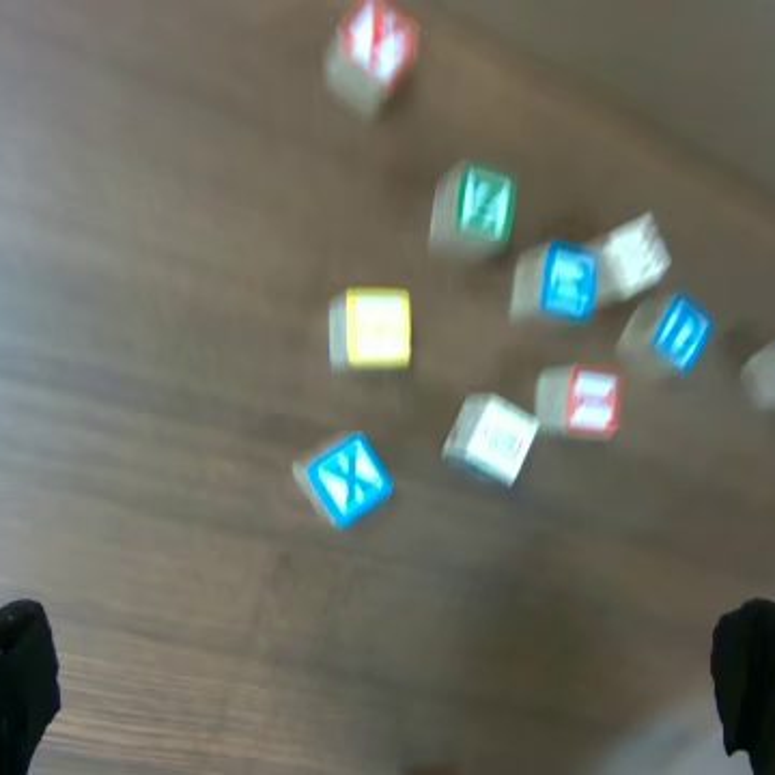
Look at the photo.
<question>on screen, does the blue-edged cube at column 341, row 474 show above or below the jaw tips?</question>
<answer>above</answer>
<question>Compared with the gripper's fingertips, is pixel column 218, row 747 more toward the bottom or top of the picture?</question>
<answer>bottom</answer>
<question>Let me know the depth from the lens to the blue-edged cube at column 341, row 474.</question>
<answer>30.9cm</answer>
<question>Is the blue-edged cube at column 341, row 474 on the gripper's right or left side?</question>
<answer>left</answer>
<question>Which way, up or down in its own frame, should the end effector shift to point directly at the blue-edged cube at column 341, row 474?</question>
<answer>down</answer>
